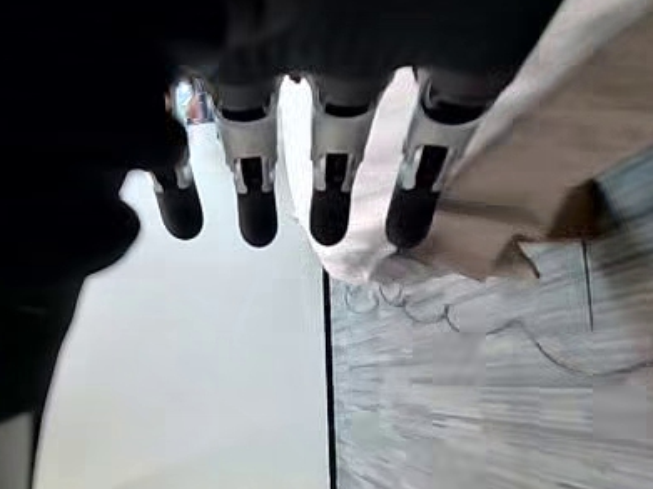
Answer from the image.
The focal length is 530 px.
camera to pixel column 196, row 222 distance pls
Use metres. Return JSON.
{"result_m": 0.19}
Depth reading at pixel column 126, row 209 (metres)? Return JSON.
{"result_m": 0.07}
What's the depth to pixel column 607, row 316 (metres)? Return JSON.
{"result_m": 1.05}
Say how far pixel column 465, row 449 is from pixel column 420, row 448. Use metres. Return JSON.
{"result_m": 0.30}
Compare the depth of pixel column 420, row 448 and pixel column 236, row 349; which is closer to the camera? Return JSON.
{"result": "pixel column 420, row 448"}
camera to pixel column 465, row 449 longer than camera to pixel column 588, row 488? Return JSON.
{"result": true}
